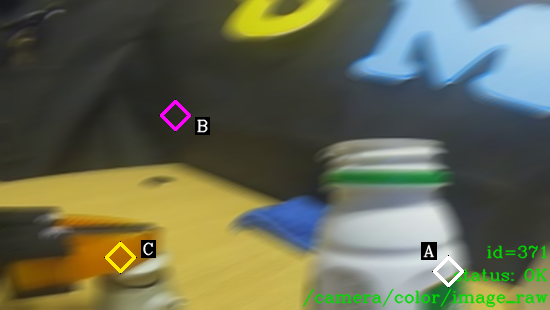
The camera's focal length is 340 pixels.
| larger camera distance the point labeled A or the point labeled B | point labeled B |
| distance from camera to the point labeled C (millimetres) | 200 |
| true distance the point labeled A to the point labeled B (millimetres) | 898 |
